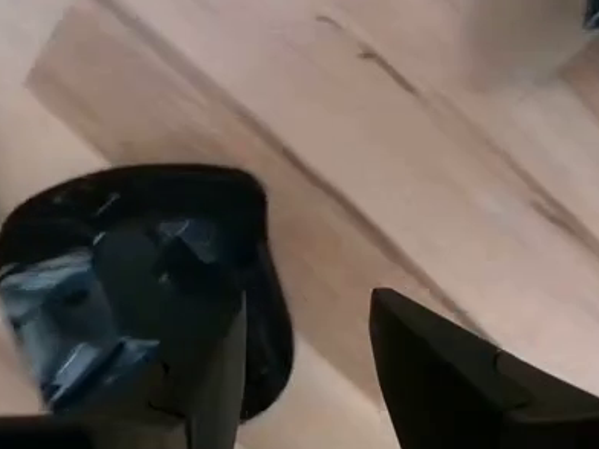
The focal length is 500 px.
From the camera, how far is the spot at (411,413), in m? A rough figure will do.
0.08 m
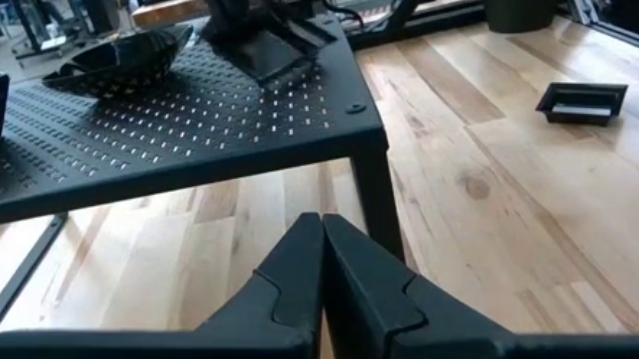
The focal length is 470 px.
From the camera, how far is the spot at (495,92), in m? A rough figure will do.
0.51 m
